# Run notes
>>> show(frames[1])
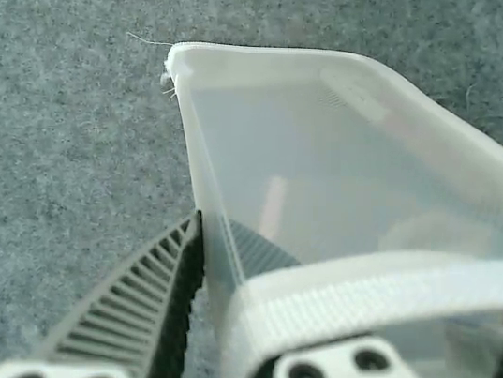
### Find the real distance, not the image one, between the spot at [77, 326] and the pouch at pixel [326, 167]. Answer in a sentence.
The estimated distance from the pouch at pixel [326, 167] to the spot at [77, 326] is 20.0 centimetres.

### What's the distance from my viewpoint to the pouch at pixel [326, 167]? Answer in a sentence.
Seen from the camera, the pouch at pixel [326, 167] lies at a depth of 26.5 centimetres.

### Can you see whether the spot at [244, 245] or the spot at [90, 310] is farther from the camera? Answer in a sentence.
Comparing the spot at [90, 310] and the spot at [244, 245], the more distant object is the spot at [244, 245].

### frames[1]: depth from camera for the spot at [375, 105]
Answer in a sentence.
Relative to the camera, the spot at [375, 105] sits at a depth of 27.6 centimetres.

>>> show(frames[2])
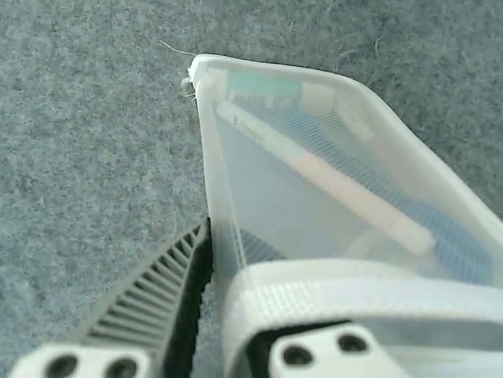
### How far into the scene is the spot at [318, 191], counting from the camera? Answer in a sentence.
Seen from the camera, the spot at [318, 191] lies at a depth of 22.6 centimetres.

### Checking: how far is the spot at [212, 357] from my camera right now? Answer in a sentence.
From the viewpoint of this photo, the spot at [212, 357] is 27.4 centimetres away.

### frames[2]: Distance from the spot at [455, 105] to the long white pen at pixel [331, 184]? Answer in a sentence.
The distance of the long white pen at pixel [331, 184] from the spot at [455, 105] is about 14.0 centimetres.

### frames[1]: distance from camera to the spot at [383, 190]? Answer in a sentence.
The estimated depth of the spot at [383, 190] from the camera is 26.7 centimetres.

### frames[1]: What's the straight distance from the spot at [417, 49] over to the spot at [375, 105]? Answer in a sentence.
Taking depth into account, the spot at [417, 49] and the spot at [375, 105] are 5.1 centimetres apart.

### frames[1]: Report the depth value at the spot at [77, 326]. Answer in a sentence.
Seen from the camera, the spot at [77, 326] lies at a depth of 8.8 centimetres.

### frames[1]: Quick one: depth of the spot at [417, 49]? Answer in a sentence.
Judging by eye, the spot at [417, 49] is 28.4 centimetres from the camera.

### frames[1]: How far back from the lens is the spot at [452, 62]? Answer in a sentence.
The spot at [452, 62] appears at a camera distance of 28.8 centimetres.

